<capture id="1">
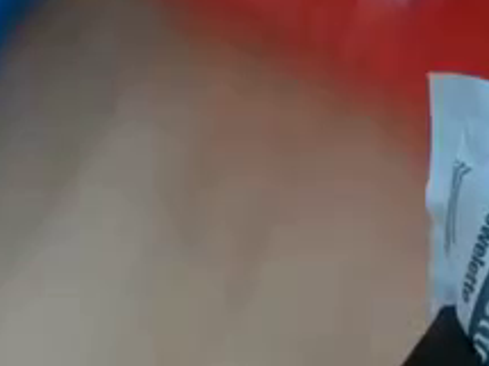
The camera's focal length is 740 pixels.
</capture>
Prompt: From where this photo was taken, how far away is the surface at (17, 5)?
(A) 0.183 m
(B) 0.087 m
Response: A

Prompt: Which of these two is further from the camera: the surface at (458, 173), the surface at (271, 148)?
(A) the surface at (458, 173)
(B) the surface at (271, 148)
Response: B

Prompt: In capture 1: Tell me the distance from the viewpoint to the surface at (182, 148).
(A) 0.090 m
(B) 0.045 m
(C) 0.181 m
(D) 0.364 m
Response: C

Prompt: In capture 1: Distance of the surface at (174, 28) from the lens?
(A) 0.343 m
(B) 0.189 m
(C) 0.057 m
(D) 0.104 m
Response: B

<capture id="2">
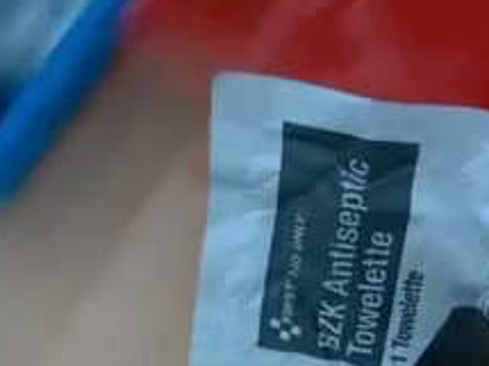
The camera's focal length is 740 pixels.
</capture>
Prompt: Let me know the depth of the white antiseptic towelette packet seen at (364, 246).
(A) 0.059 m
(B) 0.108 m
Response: B

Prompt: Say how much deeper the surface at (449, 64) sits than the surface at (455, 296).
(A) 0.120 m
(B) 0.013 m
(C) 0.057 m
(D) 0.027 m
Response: A

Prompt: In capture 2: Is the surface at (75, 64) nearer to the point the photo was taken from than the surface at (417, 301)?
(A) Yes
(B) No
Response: B

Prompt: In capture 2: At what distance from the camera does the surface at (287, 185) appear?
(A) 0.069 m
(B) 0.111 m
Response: B

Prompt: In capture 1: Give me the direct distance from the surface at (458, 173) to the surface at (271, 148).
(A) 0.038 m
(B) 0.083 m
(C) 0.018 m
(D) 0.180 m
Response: B

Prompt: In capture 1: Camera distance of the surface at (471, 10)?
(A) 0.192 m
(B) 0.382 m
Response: A

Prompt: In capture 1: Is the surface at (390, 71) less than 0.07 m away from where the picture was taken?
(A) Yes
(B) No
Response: B

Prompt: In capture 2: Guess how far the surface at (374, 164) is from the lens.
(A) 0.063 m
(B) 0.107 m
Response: B

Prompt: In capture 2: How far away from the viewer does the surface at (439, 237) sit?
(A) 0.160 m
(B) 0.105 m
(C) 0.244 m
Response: B

